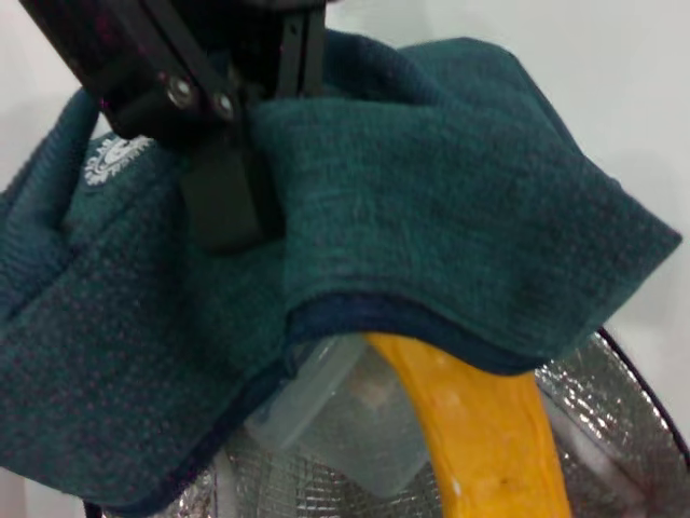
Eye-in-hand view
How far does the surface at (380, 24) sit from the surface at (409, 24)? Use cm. 1.7 cm
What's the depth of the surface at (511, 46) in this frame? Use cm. 38.9 cm
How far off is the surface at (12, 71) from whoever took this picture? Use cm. 41.2 cm
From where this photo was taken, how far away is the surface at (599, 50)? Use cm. 38.9 cm
